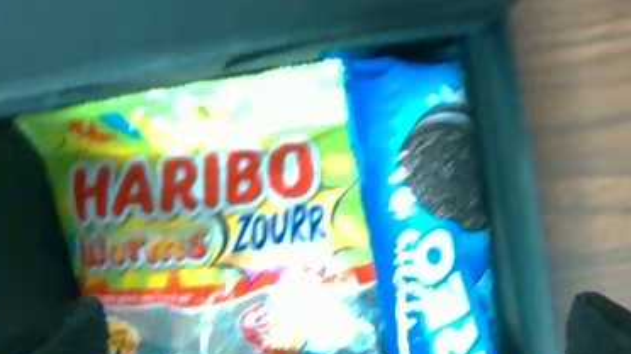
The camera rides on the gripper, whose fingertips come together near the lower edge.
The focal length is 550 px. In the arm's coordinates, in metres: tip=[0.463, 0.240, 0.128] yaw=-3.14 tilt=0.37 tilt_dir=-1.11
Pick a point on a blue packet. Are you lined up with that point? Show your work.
Blue packet: pixel (426, 214)
Spot straight below the gripper: (376, 217)
Error right in the picture ≈ 0.016 m
Error up in the picture ≈ 0.003 m
Picture right, in the arm's axes = (cos(yaw), sin(yaw)) = (cos(-3.14), sin(-3.14)) = (-1.000, -0.002)
Picture up, in the arm's axes = (-sin(yaw), cos(yaw)) = (0.002, -1.000)
Move = error right × picture right + error up × picture up = 0.016 × (-1.000, -0.002) + 0.003 × (0.002, -1.000) = (-0.016, -0.003) m
Goal = tip + move = (0.463, 0.240) + (-0.016, -0.003) = (0.447, 0.237) m
Distance to move = √((-0.016)² + (-0.003)²) = 0.016 m
Lined up (within 0.02 m)? 0.016 < 0.02, so yes
